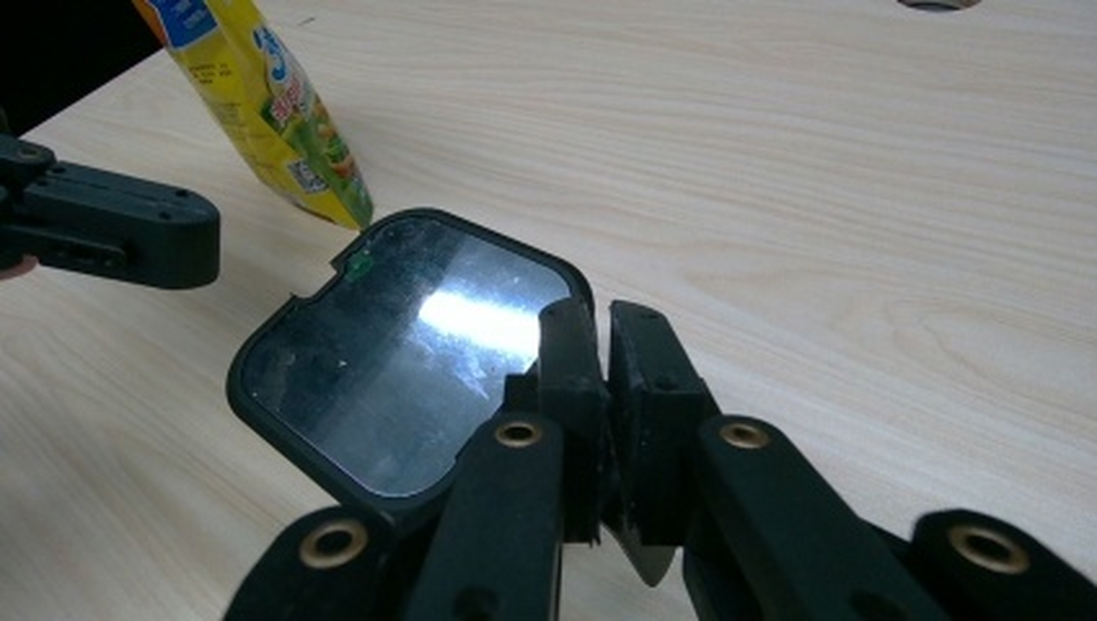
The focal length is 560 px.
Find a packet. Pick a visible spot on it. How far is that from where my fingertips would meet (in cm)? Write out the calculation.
Where the fingertips would meet: at (592, 342), depth: about 11.2 cm
Packet: at (223, 45), depth: about 21.4 cm
Forward = object depth - fingertip depth = 21.4 - 11.2 = 10.2 cm
Right of the fingertips: about -13.3 cm
Down from the fingertips: about -10.8 cm
Total distance = sqrt(forward^2 + right^2 + down^2) = sqrt(10.2^2 + (-13.3)^2 + (-10.8)^2) = 19.9 cm
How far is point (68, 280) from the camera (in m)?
0.305
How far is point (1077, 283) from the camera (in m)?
0.211
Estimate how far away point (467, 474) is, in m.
0.062
